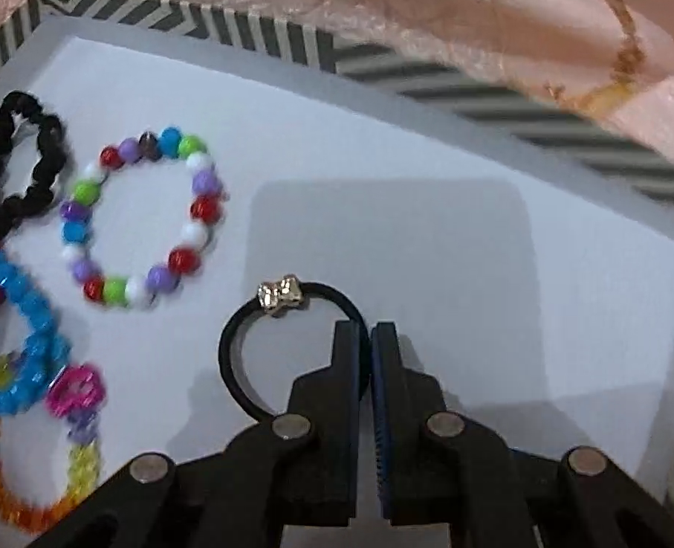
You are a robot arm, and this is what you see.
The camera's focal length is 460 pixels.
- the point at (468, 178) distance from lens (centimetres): 14.3
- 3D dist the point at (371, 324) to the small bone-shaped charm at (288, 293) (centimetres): 2.6
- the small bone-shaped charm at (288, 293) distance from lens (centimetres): 13.5
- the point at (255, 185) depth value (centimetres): 15.2
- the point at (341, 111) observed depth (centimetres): 15.6
